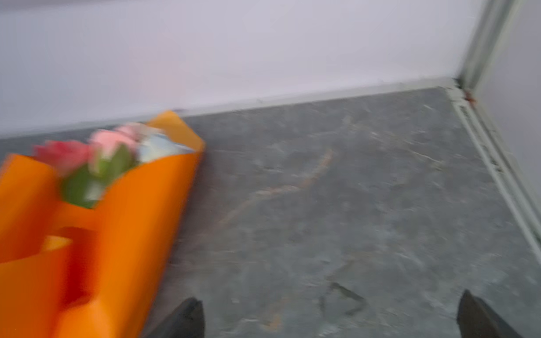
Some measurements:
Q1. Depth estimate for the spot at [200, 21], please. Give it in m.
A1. 0.426

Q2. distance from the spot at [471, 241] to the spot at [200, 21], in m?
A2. 0.446

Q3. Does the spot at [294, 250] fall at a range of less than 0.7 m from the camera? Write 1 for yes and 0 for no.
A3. 1

